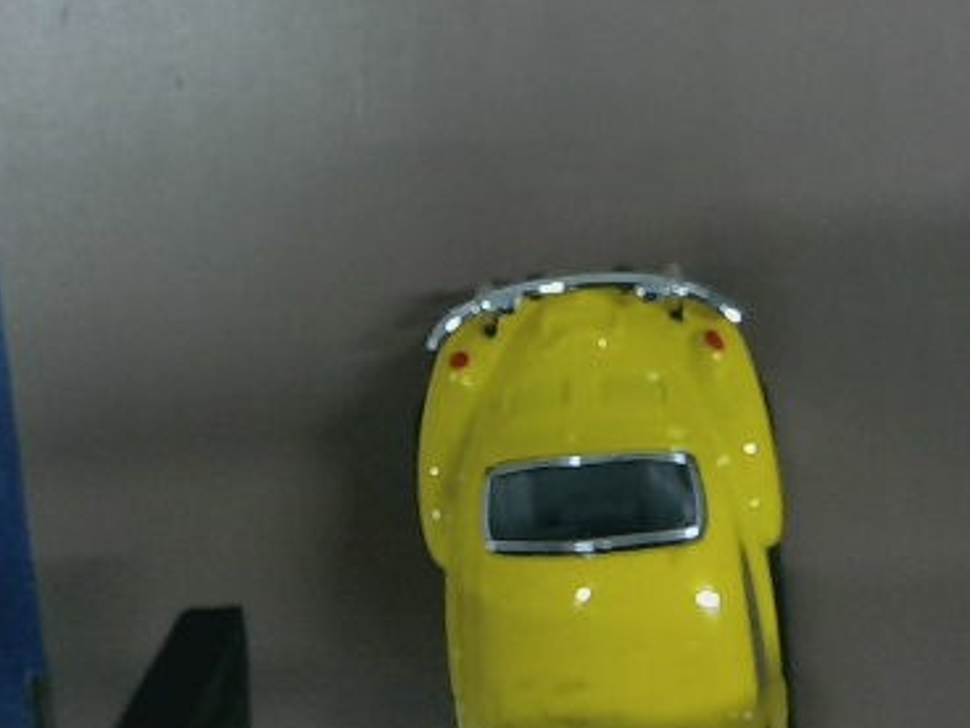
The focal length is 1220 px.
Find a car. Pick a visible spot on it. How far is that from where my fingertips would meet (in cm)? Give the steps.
Where the fingertips would meet: pixel (607, 640), depth ~ 16.0 cm
Car: pixel (602, 507), depth ~ 14.3 cm
Ahead = object depth - fingertip depth = 14.3 - 16.0 = -1.7 cm
Right of the fingertips ~ -0.2 cm
Down from the fingertips ~ -2.2 cm
Distance = sqrt(ahead**2 + right**2 + down**2) = sqrt((-1.7)**2 + (-0.2)**2 + (-2.2)**2) = 2.8 cm
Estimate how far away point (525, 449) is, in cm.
14.6
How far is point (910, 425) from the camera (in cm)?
17.1
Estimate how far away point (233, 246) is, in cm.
17.8
